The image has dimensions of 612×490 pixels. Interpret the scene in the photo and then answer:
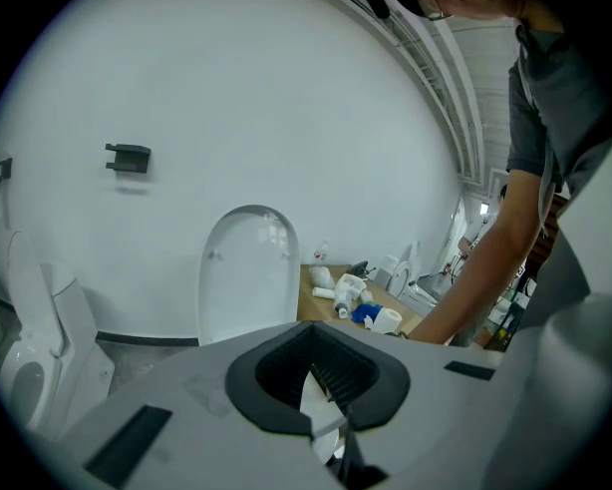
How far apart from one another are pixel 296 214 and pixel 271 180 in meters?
0.210

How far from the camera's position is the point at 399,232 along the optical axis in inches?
52.29

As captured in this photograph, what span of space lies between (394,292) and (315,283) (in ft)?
2.671

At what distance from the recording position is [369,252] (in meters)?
1.179

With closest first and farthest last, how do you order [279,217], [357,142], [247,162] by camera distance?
[279,217], [247,162], [357,142]

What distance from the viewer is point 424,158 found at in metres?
1.180

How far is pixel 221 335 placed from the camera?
0.465 metres

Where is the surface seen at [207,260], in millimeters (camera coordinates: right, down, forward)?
(-297, 47, 408)

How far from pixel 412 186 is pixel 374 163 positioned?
0.631 m

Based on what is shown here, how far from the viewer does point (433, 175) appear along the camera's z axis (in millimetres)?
1381

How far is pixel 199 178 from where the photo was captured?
513 millimetres

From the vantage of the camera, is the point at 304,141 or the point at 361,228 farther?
the point at 361,228

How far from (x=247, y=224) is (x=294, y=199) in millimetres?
342

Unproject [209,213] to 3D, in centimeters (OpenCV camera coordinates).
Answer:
(-41.5, -13.9, 58.2)

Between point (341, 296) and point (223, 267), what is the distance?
0.469 metres

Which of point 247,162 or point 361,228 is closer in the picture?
point 247,162

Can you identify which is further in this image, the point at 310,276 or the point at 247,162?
the point at 310,276

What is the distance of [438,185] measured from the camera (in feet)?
5.019

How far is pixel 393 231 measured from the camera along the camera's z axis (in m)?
1.267

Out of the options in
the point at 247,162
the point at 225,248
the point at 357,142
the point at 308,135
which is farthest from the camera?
the point at 357,142

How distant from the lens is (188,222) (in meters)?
0.550

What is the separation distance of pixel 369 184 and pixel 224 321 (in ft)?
3.634

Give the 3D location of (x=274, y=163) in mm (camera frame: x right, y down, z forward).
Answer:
(-143, -374, 633)
